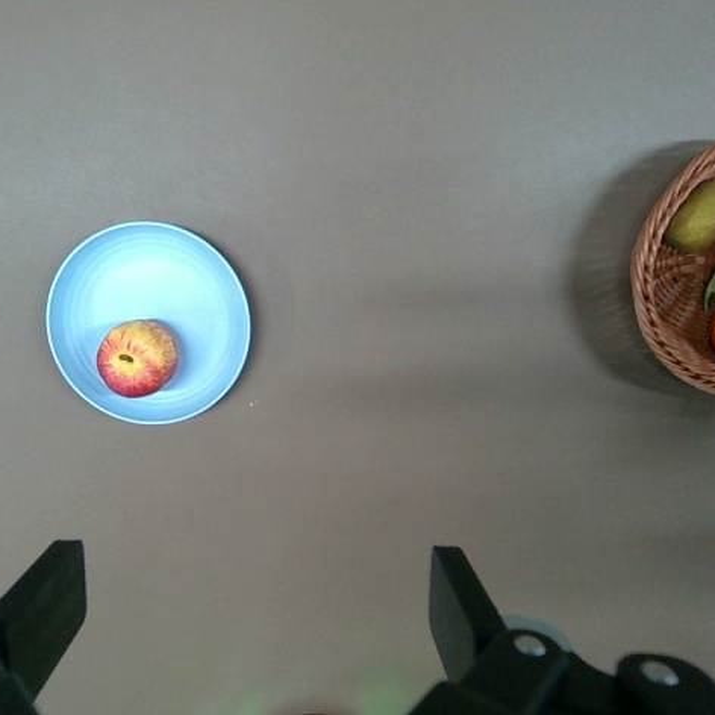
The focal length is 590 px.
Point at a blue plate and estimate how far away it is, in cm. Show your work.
Pixel: (155, 271)
Edge pixels: (46, 322), (249, 322)
Apparent size = 249 - 46 = 203 px
Actual size: about 20.0 cm
Depth = focal length * actual size / apparent size = 590 * 20.0 / 203 = 58.1 cm
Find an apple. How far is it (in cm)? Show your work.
Pixel: (137, 352)
Edge pixels: (97, 359), (176, 359)
Apparent size = 176 - 97 = 79 px
Actual size: about 7.3 cm
Depth = focal length * actual size / apparent size = 590 * 7.3 / 79 = 54.5 cm
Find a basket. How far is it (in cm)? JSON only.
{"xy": [670, 279], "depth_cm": 57.5}
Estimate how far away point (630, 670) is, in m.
0.098
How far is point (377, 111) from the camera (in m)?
0.556
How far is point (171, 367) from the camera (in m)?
0.555
